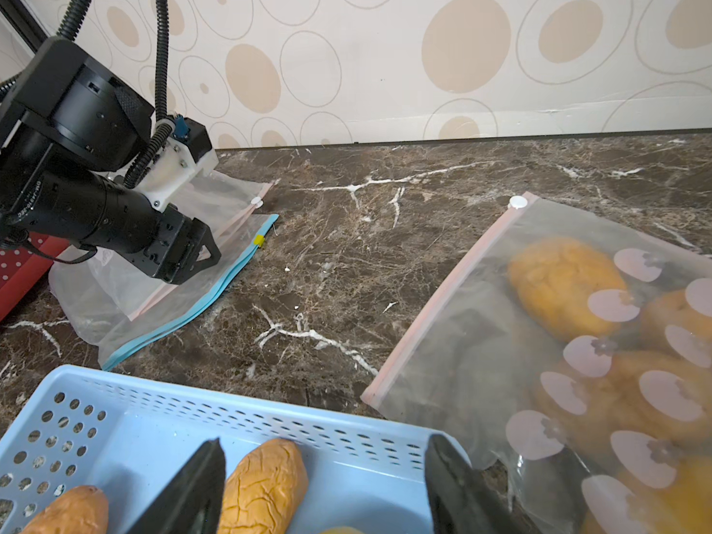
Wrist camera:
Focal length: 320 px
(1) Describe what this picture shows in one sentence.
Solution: A black robot arm and a gripper are over a dark marble-patterned counter with translucent zip bags, one holding bread-like items, and a light blue plastic basket with more of them inside.
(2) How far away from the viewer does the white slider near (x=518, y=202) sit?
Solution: 0.339m
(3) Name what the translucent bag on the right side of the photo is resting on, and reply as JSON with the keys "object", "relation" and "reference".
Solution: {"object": "translucent bag", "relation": "on", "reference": "dark marble-patterned counter"}
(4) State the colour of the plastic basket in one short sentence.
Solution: The basket is light blue.
